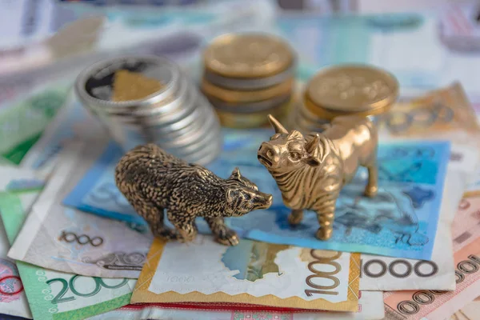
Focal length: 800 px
I'm about to grab the bronze bull figurine at 320,166. How wide is it?
a: 187 millimeters
b: 89 millimeters
c: 20 millimeters
d: 42 millimeters
d
Estimate the actual length of the bronze bear figurine at 184,194.
a: 26 millimeters
b: 50 millimeters
b
What's larger, the single coin at 106,76 or the banknote at 352,219?
a: the banknote
b: the single coin
a
Which sits in front relative to the camera, the beige banknote at 250,275 or the single coin at 106,76?
a: the single coin
b: the beige banknote
b
